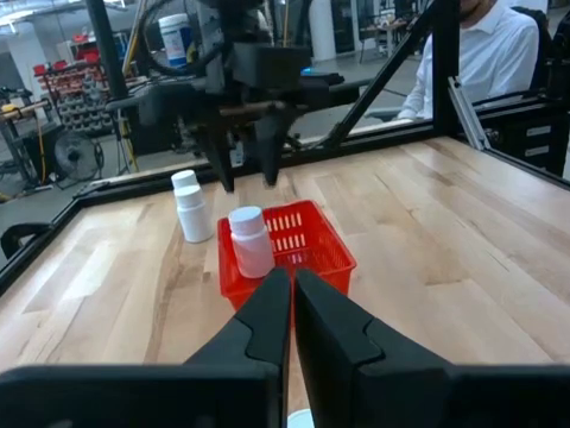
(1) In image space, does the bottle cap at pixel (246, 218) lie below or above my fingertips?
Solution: Above
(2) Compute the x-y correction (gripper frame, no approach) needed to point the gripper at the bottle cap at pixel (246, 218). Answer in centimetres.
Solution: Left: 2.1 cm, down: 8.1 cm
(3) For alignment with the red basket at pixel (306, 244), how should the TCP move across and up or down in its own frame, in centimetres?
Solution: Right: 4.5 cm, down: 11.8 cm
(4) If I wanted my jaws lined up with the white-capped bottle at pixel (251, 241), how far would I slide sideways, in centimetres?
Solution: Left: 1.6 cm
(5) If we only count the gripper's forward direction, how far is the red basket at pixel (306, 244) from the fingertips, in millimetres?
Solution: 296 mm
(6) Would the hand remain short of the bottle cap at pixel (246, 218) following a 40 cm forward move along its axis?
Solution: No
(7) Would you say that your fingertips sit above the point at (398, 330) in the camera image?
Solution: Yes
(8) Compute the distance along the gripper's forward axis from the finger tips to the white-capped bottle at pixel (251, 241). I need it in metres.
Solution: 0.270 m
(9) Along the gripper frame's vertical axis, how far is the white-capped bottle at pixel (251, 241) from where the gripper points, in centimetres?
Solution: Down: 10.4 cm
